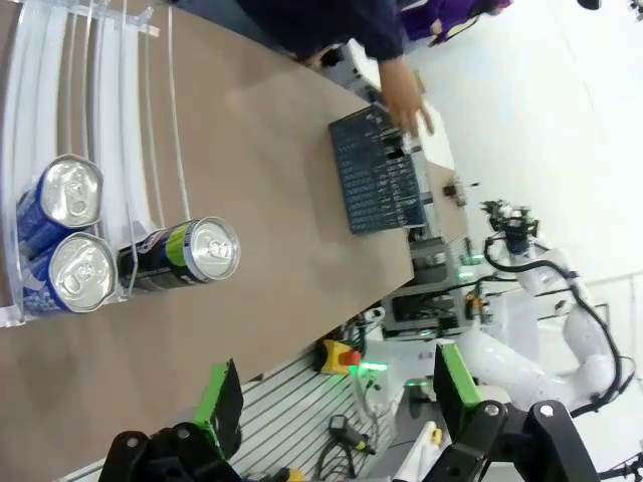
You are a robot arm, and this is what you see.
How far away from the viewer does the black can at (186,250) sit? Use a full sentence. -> The black can at (186,250) appears at a camera distance of 0.274 metres.
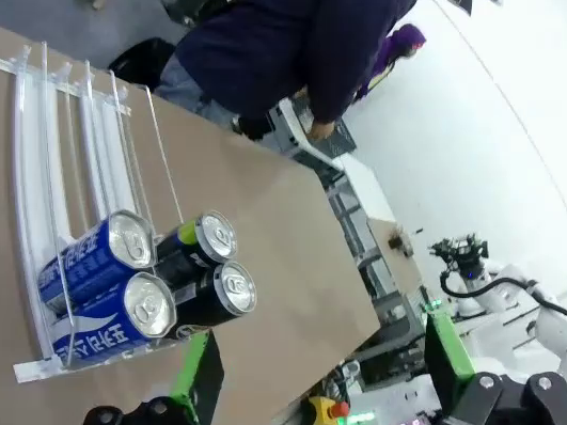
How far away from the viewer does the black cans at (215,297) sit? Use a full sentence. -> The black cans at (215,297) appears at a camera distance of 0.357 metres.
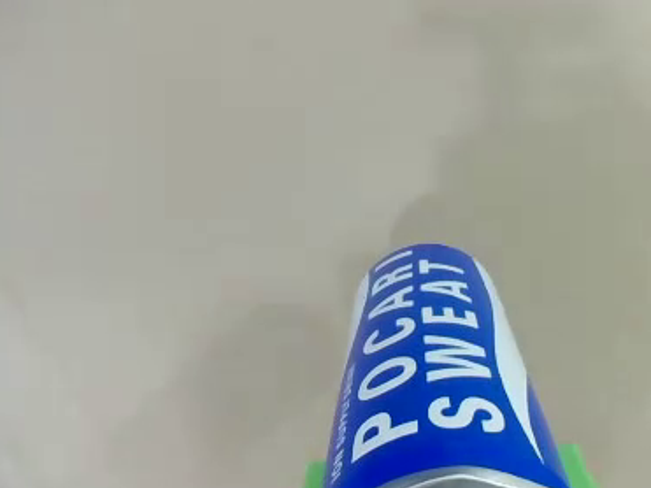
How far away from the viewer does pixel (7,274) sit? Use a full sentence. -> Pixel (7,274) appears at a camera distance of 0.345 metres.
